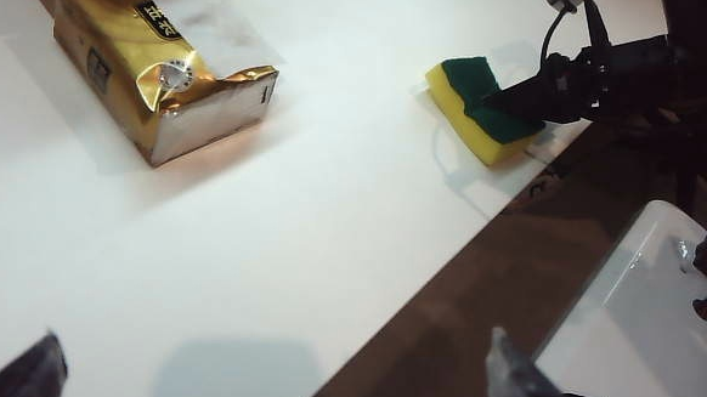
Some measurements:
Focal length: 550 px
### how far the sponge from gripper fingers
Measure in inches.
16.2

### Does the extended centerline of the gripper come within 2 inches of the tissue pack? (Y/N)
N

### How far is it, along the gripper's heading, from the fingertips to the tissue pack, in inches?
10.2

